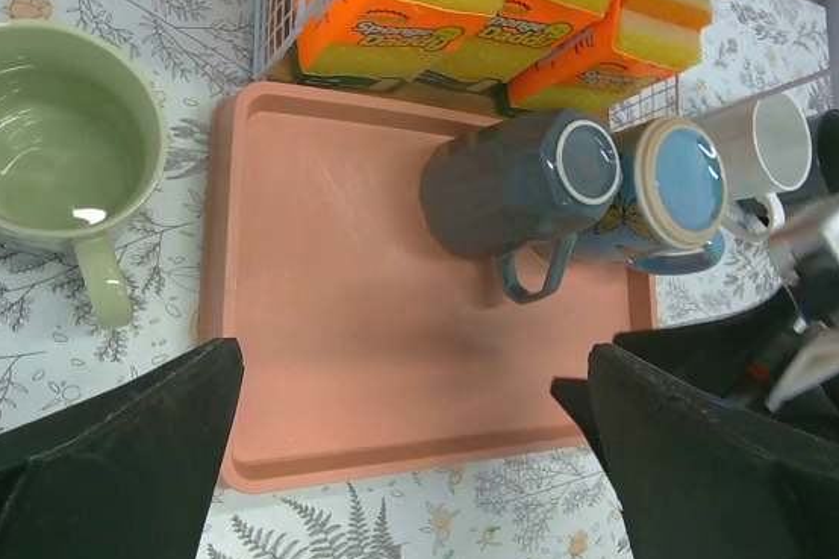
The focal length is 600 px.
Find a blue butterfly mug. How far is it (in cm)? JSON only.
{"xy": [670, 187], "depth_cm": 34.9}
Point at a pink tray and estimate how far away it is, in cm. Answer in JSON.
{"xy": [339, 323], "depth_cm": 36.4}
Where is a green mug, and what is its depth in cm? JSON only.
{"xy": [44, 141], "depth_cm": 30.0}
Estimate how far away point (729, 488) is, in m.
0.082
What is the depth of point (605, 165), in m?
0.327
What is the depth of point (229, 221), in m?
0.314
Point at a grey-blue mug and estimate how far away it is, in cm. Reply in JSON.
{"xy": [494, 190], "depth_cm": 33.6}
